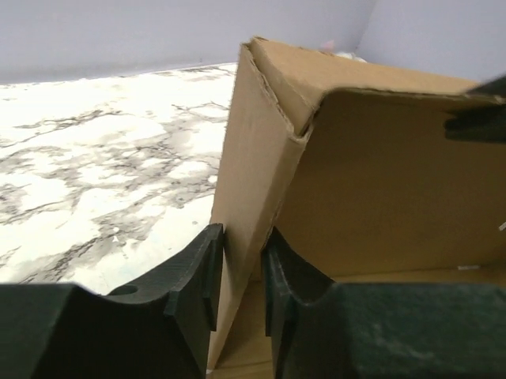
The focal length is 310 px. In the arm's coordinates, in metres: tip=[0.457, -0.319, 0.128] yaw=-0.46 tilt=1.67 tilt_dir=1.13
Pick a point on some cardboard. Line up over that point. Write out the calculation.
Cardboard: pixel (337, 158)
Spot straight below the gripper: (241, 232)
Error right in the image ≈ 0.048 m
Error up in the image ≈ 0.042 m
Image right, in the arm's axes = (cos(yaw), sin(yaw)) = (cos(-0.46), sin(-0.46)) = (0.896, -0.444)
Image up, in the arm's axes = (-sin(yaw), cos(yaw)) = (0.444, 0.896)
Move = error right × image right + error up × image up = 0.048 × (0.896, -0.444) + 0.042 × (0.444, 0.896) = (0.062, 0.016) m
New position = tip + move = (0.457, -0.319) + (0.062, 0.016) = (0.519, -0.303) m
Length of the move = √(0.062² + 0.016²) = 0.064 m
Lined up before moving (within 0.02 m)? 0.064 ≥ 0.02, so no
